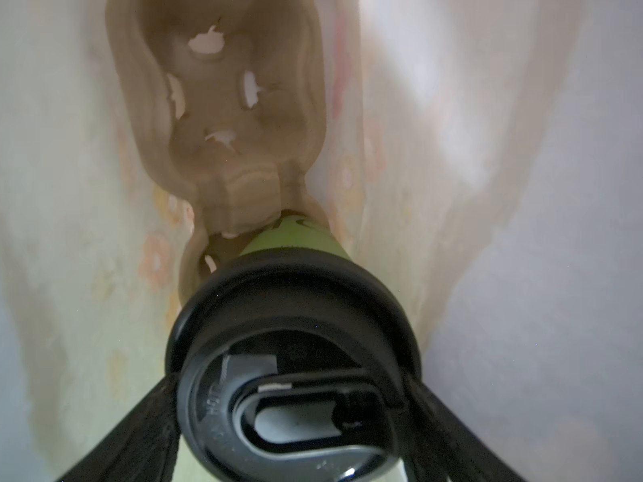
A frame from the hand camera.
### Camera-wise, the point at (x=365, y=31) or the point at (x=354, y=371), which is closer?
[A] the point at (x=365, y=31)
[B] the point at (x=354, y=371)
[B] the point at (x=354, y=371)

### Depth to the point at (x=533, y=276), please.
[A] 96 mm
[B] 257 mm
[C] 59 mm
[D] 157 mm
[B] 257 mm

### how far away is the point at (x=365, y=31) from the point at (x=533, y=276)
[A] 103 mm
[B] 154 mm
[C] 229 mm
[C] 229 mm

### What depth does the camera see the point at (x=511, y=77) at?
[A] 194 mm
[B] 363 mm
[A] 194 mm

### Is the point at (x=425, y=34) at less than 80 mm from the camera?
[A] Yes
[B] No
[B] No

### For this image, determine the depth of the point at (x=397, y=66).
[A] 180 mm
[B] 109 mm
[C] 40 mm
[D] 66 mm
[A] 180 mm

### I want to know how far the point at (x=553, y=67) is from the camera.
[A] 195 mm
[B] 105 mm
[A] 195 mm

